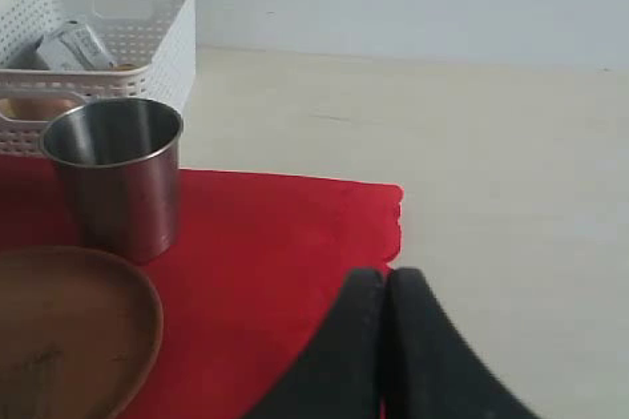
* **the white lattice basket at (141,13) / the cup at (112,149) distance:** 254 mm
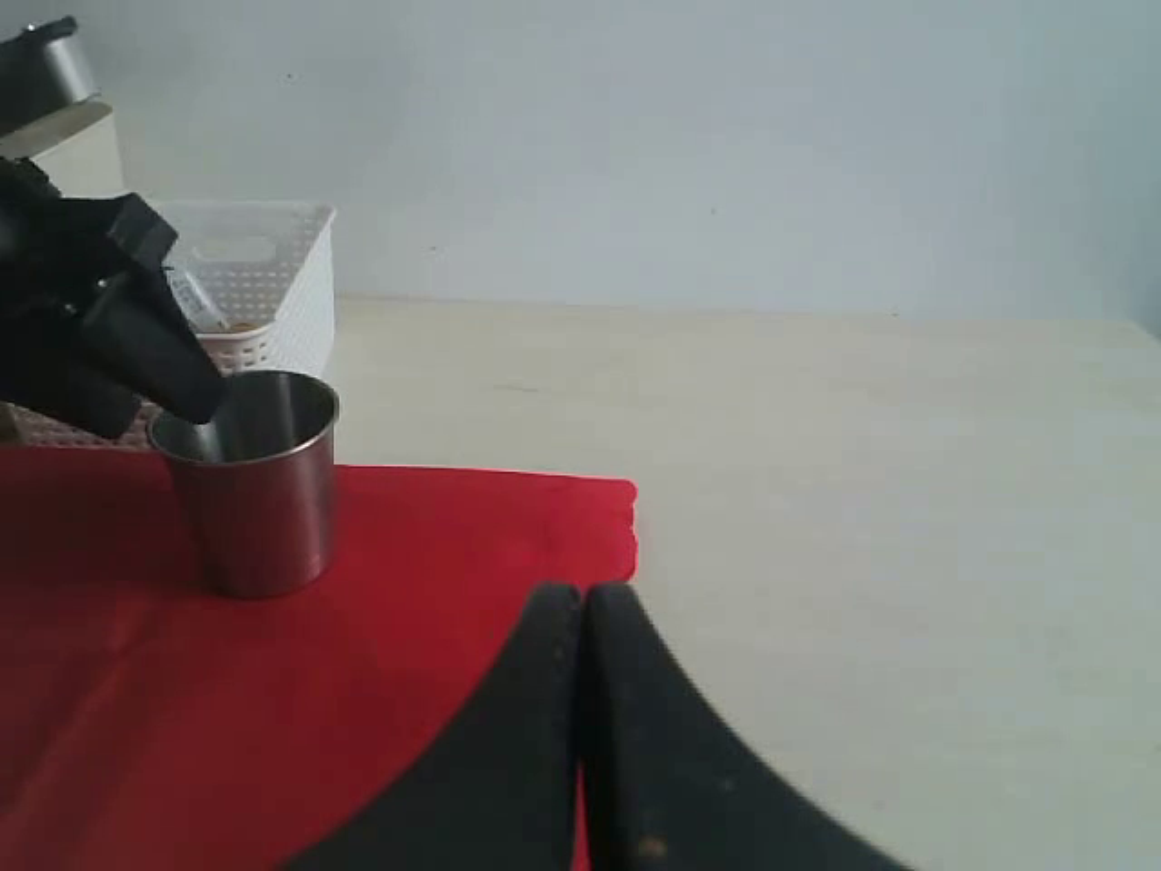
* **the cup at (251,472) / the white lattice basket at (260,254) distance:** 315 mm
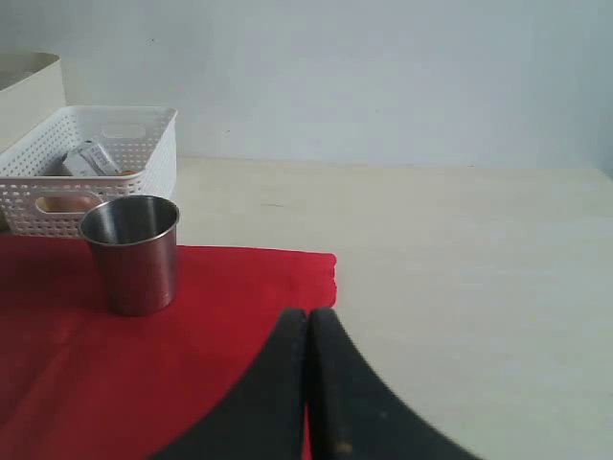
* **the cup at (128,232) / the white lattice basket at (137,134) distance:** 253 mm
